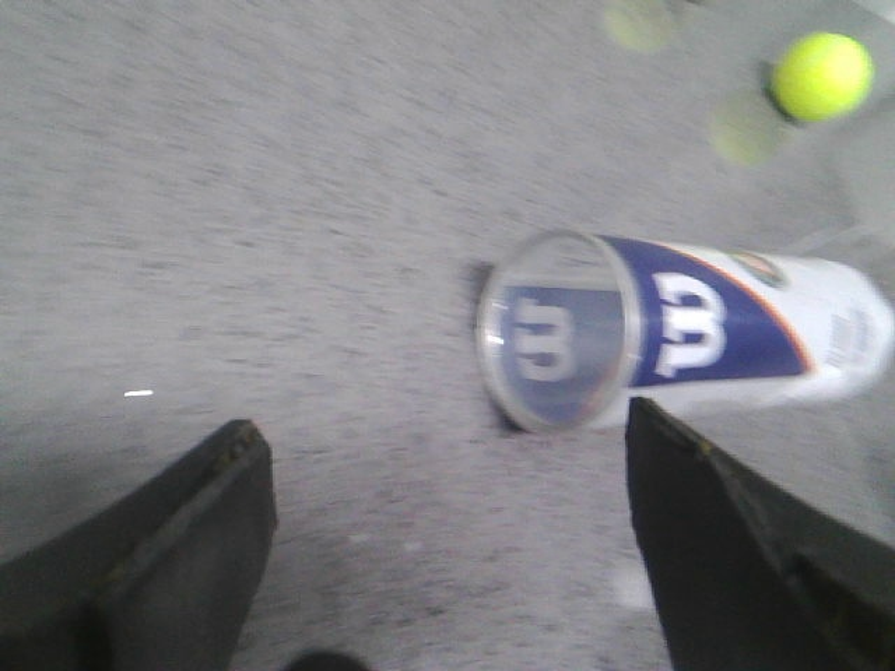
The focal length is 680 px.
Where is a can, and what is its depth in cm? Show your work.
Pixel: (818, 338)
Edges: (679, 245), (692, 415)
Span in pixels = √((692 − 679)² + (415 − 245)²) = 170 px
Real span ≈ 6.3 cm
Distance from the camera = focal length × real span ÷ span in pixels = 680 × 6.3 ÷ 170 = 25.2 cm
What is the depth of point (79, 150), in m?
0.220
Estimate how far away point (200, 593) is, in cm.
8.6
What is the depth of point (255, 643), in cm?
18.9
